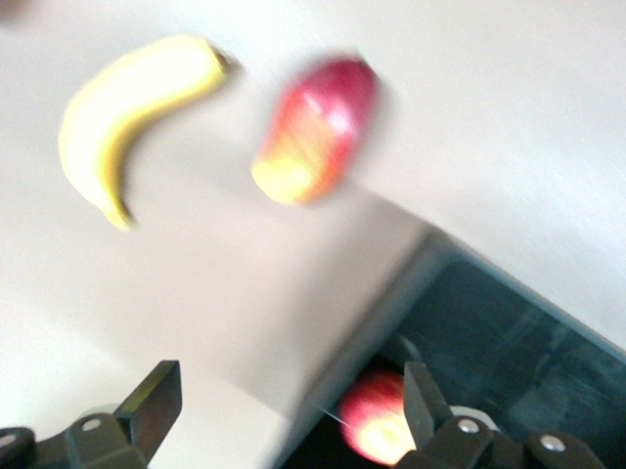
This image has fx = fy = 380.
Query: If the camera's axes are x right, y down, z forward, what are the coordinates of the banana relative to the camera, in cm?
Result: (-12.1, -12.5, 29.2)
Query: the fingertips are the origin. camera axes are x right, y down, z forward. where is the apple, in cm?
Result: (6.2, 10.2, 15.5)
